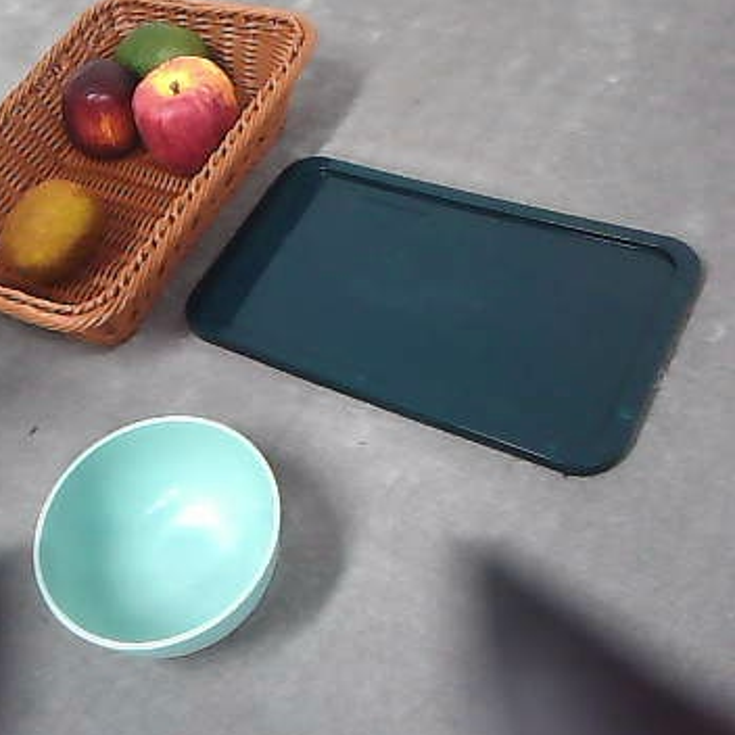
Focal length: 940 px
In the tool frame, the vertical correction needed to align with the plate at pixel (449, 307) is 0.106 meters down.
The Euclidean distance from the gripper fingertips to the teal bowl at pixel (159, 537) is 0.369 meters.
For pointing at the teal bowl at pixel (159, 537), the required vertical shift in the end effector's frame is down.
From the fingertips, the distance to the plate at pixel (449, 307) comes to 0.443 meters.
